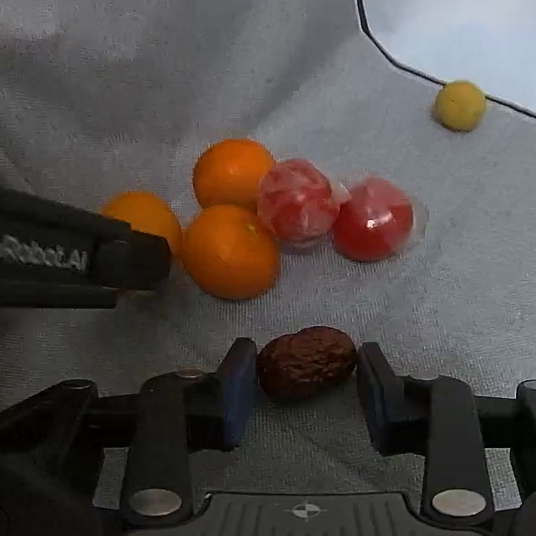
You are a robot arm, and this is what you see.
Q: In the picture, would the orange at pixel <230, 253> be moved right or left to get to the small yellow fruit at pixel <459, 104>?
A: right
Q: Quick one: in the image, is the small yellow fruit at pixel <459, 104> down or up from the orange at pixel <230, 253>?
A: up
Q: Is a gripper opening of 16 mm too small to fit around the orange at pixel <230, 253>? (Y/N)
A: Y
